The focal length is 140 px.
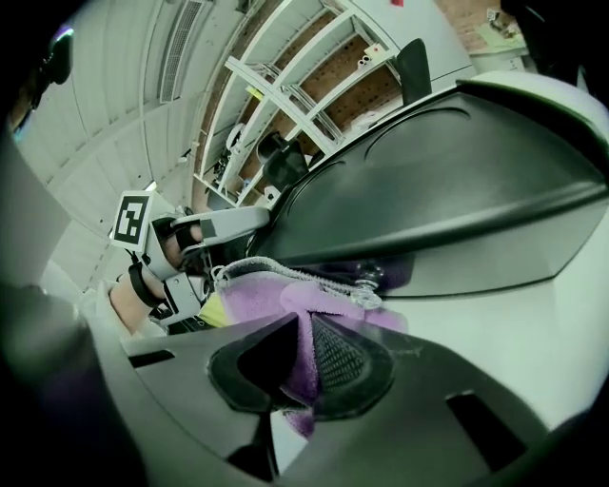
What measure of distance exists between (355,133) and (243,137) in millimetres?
1259

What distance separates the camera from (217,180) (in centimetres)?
221.1

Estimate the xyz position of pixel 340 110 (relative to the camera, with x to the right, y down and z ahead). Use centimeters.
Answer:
(44.1, -166.5, 141.8)

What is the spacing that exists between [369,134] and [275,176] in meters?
1.049

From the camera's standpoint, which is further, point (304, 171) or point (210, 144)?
point (210, 144)

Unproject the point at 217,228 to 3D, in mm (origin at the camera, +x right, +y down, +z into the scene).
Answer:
(-85, -13, 126)

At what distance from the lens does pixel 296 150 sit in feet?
3.680

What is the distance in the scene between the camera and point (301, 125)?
3.828 feet

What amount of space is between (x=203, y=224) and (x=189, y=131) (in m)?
3.801

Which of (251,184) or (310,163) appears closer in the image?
(310,163)

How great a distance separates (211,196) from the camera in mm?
3014

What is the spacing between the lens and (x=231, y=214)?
133 mm

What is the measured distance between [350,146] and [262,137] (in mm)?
2555

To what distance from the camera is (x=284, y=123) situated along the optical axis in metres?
1.735

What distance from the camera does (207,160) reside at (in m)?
1.908

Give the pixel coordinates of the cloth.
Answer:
[265, 295]

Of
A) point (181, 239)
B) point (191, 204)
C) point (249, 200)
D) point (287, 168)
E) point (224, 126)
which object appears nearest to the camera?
point (181, 239)

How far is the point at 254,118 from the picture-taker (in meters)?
1.199
